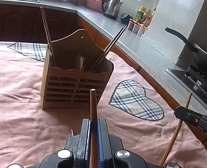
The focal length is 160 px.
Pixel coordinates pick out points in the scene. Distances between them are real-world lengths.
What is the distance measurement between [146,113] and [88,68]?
22.7 cm

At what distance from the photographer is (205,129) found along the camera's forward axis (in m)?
0.170

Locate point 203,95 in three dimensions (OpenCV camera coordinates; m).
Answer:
(0.465, 0.054, 0.651)

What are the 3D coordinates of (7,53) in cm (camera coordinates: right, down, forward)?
(-33.6, -10.9, 49.3)

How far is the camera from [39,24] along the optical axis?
1271 millimetres

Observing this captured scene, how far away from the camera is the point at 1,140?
0.246m

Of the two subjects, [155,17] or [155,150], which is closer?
[155,150]

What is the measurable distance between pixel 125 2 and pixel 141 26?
607 millimetres

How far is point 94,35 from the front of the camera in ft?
3.626

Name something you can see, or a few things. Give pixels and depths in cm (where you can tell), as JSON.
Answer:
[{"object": "dark brown chopstick", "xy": [92, 109]}, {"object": "counter", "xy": [126, 40], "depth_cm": 95.1}, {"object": "slatted wooden utensil holder", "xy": [74, 80], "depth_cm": 34.4}, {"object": "kettle", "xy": [112, 6], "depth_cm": 150.5}]

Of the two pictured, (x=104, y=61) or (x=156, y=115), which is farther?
(x=156, y=115)

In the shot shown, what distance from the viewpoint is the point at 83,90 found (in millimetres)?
372

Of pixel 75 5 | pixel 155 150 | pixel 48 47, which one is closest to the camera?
pixel 48 47

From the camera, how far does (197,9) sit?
30.01 inches

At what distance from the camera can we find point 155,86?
67.4cm

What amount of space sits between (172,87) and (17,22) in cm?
125.5

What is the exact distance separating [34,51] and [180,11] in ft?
2.894

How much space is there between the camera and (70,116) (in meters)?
0.374
